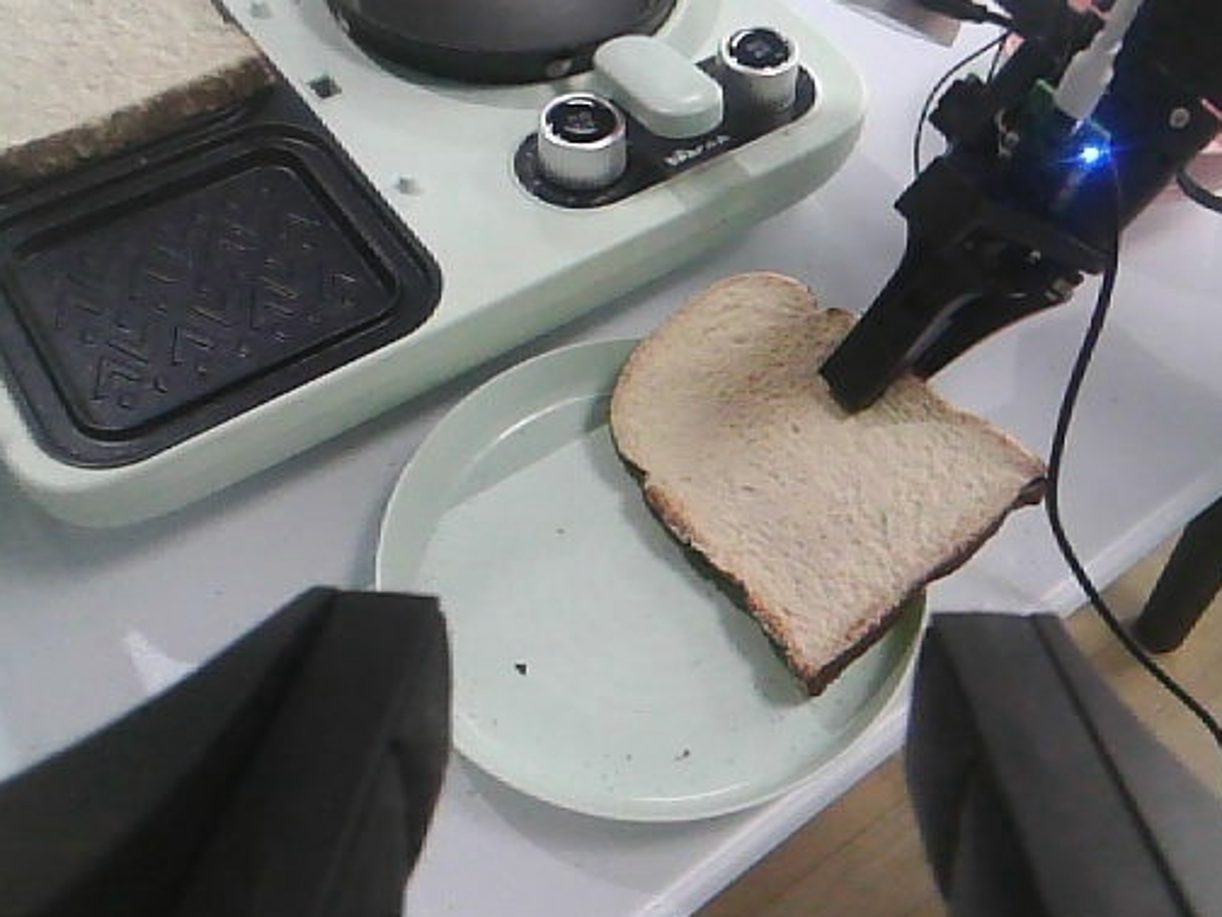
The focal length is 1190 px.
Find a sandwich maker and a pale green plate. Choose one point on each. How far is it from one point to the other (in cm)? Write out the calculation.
Sandwich maker: pixel (153, 319), depth ≈ 40.9 cm
Pale green plate: pixel (619, 687), depth ≈ 39.1 cm
Gap in the image plane ≈ 20.2 cm
Depth gap = 40.9 - 39.1 = 1.8 cm
Total distance = √(gap in the image plane² + depth gap²) = √(20.2² + 1.8²) = 20.3 cm
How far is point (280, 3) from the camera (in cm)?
50.7
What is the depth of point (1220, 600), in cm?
123.1
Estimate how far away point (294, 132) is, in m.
0.463
